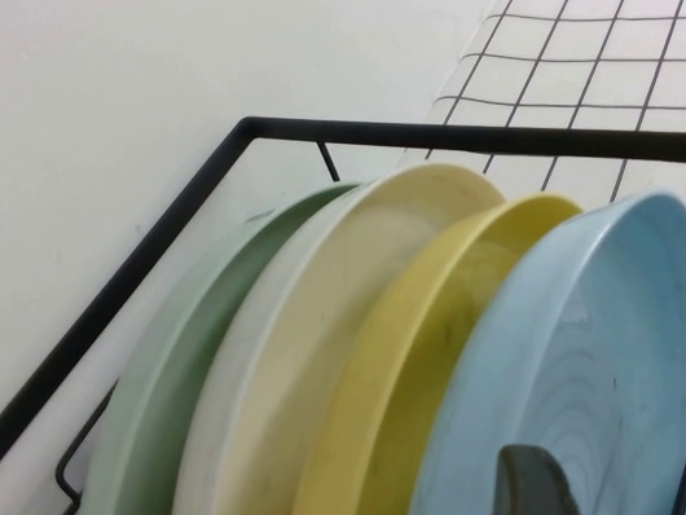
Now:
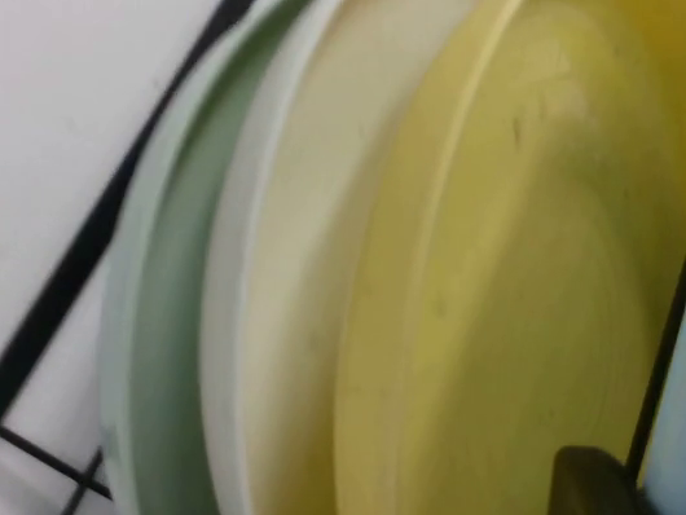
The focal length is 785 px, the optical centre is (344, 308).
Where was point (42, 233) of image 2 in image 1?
[18, 351]
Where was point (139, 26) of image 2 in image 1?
[130, 179]
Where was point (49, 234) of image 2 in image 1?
[24, 352]
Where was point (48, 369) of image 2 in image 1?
[2, 474]
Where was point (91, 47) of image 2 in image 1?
[87, 194]
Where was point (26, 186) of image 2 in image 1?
[12, 309]
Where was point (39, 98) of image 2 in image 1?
[36, 235]
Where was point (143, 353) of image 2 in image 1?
[127, 496]
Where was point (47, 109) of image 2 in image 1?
[41, 244]
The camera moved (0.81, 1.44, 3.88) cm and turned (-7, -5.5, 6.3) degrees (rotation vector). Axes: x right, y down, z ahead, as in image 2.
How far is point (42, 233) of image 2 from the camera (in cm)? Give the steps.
Match in image 1: (18, 351)
Lens distortion: small
With the camera's turn undone = (18, 351) rotated by (7, 5.5, -6.3) degrees = (105, 286)
Disparity in x = 105 - 42 = 63 px
Pixels from centre = 105 - 344 = -239 px
Depth = (focal length · move right - pixels from centre · move ahead) / disparity = (785 · 0.81 - (-239) · 3.88) / 63 = (635.85 - (-927.32)) / 63 = 1563.17 / 63 = 24.8 cm
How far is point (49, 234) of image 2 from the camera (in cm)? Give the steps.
Match in image 1: (24, 352)
Lens distortion: small
With the camera's turn undone = (24, 352) rotated by (7, 5.5, -6.3) degrees = (111, 286)
Disparity in x = 111 - 49 = 62 px
Pixels from centre = 111 - 344 = -233 px
Depth = (focal length · move right - pixels from centre · move ahead) / disparity = (785 · 0.81 - (-233) · 3.88) / 62 = (635.85 - (-904.04)) / 62 = 1539.89 / 62 = 24.8 cm
